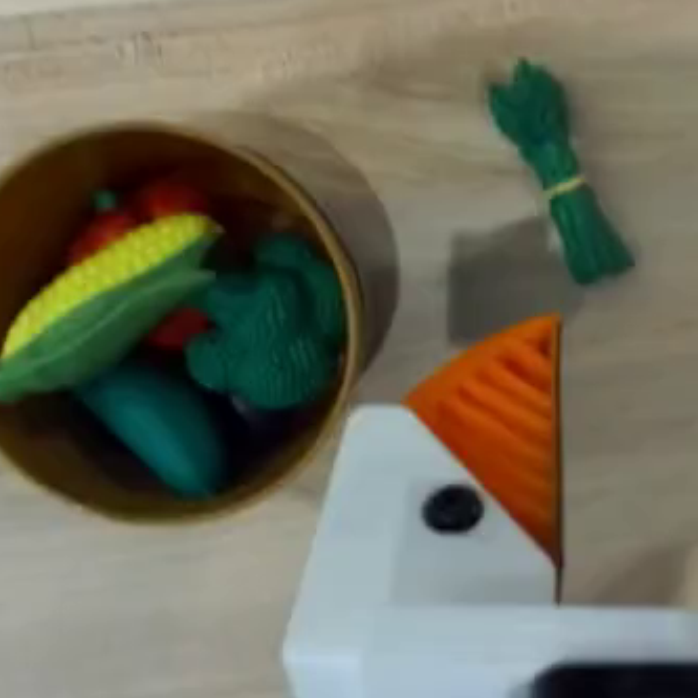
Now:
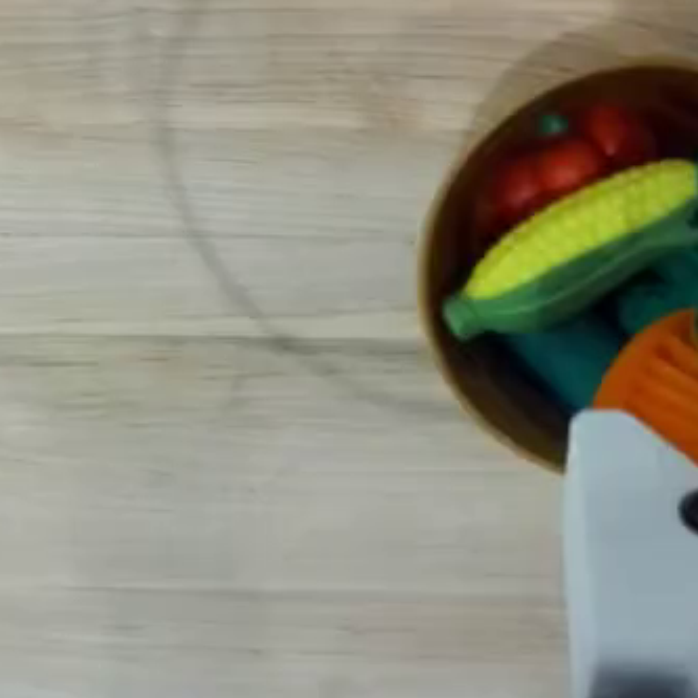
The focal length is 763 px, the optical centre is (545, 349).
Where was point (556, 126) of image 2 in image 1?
[107, 201]
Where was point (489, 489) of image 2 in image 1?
[173, 570]
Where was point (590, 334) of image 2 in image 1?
[144, 383]
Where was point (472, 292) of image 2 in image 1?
[2, 355]
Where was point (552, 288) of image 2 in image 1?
[68, 337]
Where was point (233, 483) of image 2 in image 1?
out of view
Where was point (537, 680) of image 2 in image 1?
out of view
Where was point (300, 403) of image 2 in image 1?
out of view
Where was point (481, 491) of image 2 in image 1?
[164, 574]
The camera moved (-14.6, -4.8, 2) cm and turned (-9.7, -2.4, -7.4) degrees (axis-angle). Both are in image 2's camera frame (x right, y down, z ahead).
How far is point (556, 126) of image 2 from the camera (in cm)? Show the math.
In image 1: (107, 201)
Lens distortion: small
Without the rotation = (107, 201) rotated by (9.7, 2.4, 7.4) degrees = (158, 10)
Shift in x = 158 - 556 = -398 px
Pixels from centre = 158 - 545 = -387 px
Depth = (focal length · move right - pixels from centre · move ahead) / shift = (763 · (-14.6) - (-387) · 2) / (-398) = (-11139.8 - (-774)) / (-398) = -10365.8 / (-398) = 26.0 cm
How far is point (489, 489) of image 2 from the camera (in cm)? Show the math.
In image 1: (173, 570)
Lens distortion: small
Without the rotation = (173, 570) rotated by (9.7, 2.4, 7.4) degrees = (206, 388)
Shift in x = 206 - 489 = -283 px
Pixels from centre = 206 - 545 = -339 px
Depth = (focal length · move right - pixels from centre · move ahead) / shift = (763 · (-14.6) - (-339) · 2) / (-283) = (-11139.8 - (-678)) / (-283) = -10461.8 / (-283) = 37.0 cm
